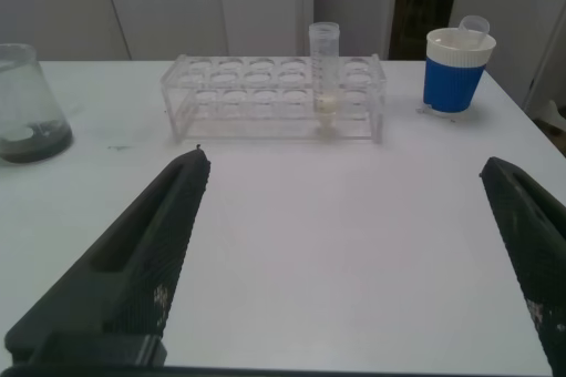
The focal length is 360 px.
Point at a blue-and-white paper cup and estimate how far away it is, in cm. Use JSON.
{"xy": [459, 49], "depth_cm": 39.5}
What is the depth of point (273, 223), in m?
0.315
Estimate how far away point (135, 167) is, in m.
0.378
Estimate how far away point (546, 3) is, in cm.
133.3
